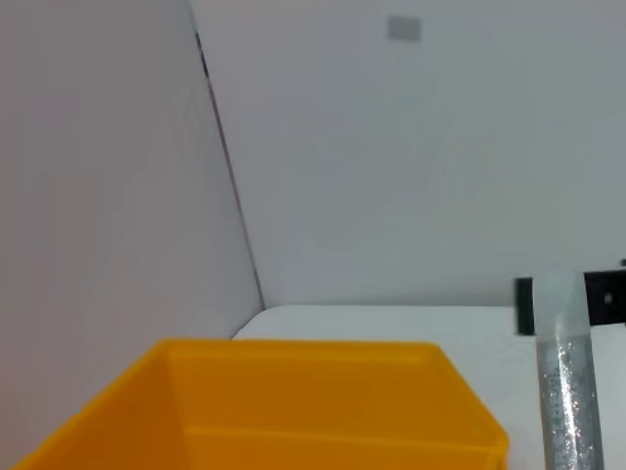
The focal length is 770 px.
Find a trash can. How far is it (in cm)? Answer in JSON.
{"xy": [252, 434], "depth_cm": 47.3}
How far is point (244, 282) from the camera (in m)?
0.773
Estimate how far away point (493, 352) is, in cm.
64.0
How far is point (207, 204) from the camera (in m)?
0.716
